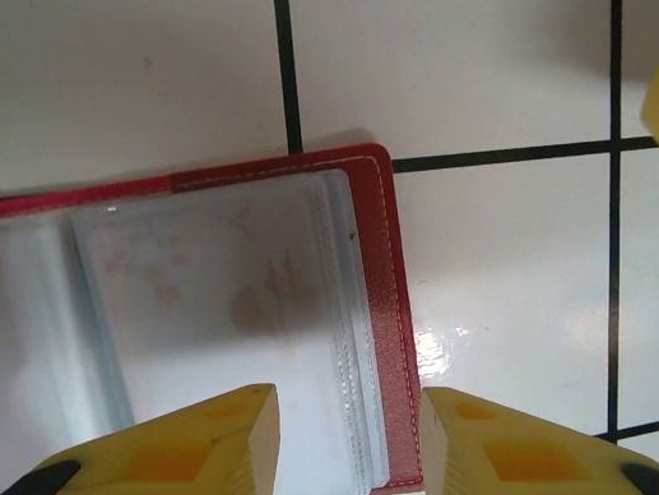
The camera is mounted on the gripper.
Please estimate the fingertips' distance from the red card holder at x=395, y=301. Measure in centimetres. 5.3 centimeters
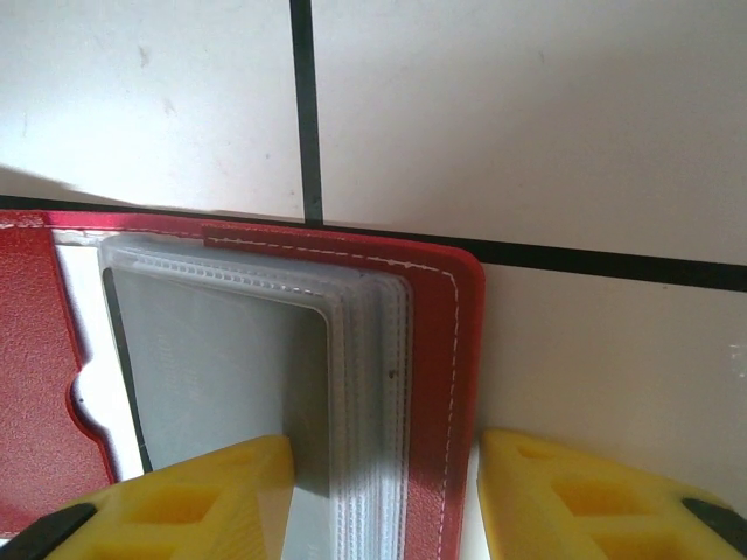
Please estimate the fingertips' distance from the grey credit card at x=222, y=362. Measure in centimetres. 3.7 centimeters
